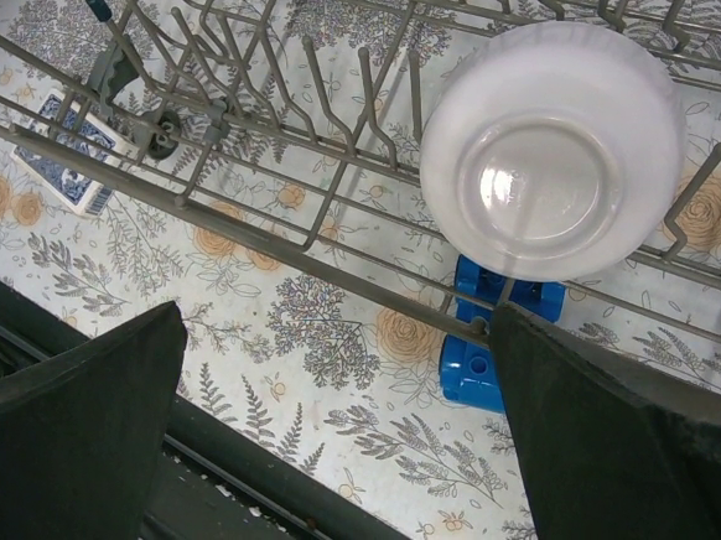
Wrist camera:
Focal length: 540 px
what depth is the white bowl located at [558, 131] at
around 19.1cm

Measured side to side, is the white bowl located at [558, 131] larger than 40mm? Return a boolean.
true

